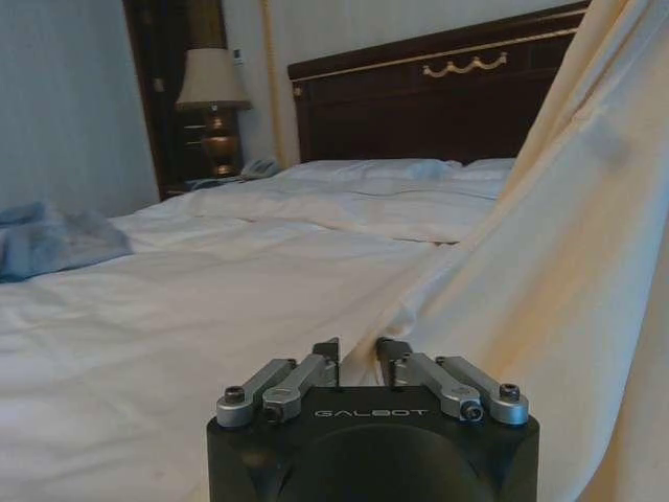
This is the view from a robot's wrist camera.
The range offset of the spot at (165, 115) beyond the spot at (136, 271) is two hundred sixty-two centimetres.
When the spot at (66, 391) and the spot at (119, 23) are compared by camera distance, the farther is the spot at (119, 23).
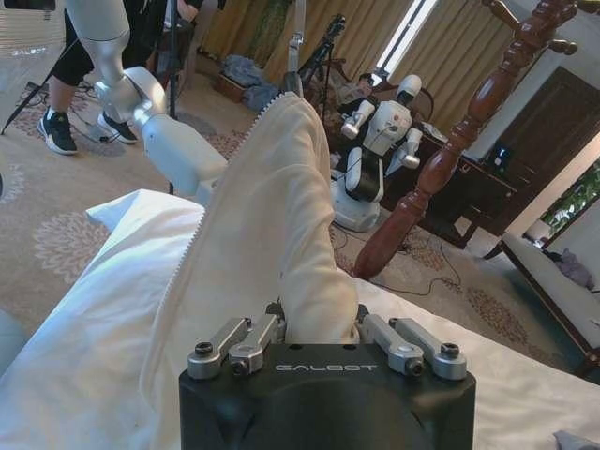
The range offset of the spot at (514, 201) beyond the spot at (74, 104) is two hundred forty-six centimetres.
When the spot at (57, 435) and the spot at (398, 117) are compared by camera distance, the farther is the spot at (398, 117).
